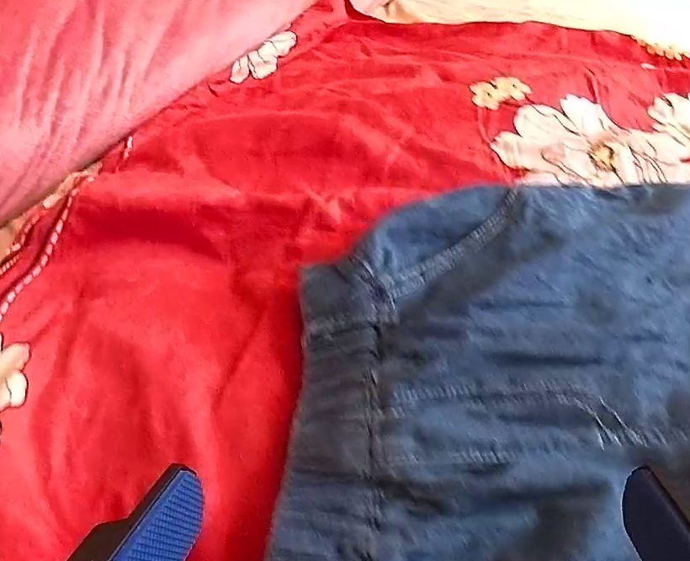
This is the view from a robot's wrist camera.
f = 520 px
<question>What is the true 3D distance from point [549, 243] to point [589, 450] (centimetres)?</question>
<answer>10.8</answer>
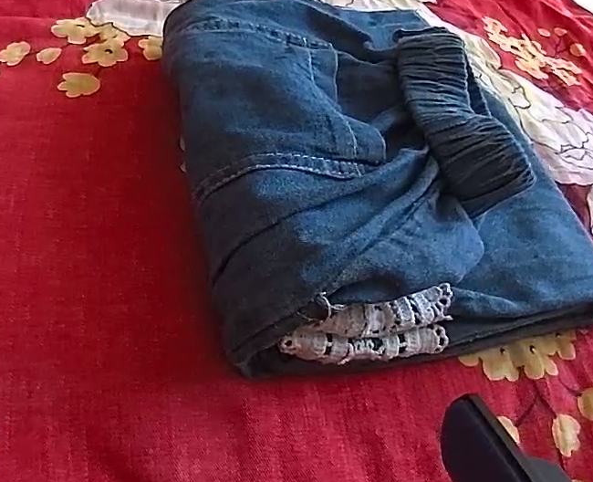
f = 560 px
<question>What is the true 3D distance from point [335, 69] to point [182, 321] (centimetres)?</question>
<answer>12.7</answer>
